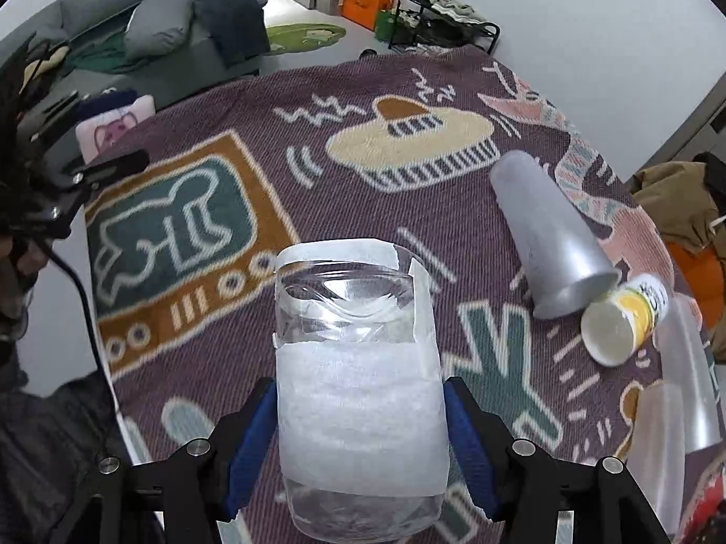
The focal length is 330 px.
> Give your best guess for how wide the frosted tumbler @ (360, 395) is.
Around 5.6 cm, I'd say.
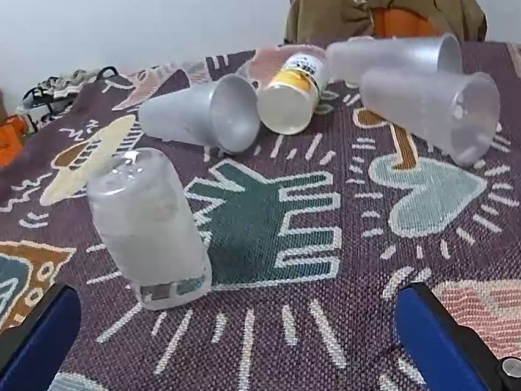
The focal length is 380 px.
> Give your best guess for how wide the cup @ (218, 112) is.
Around 7.1 cm, I'd say.
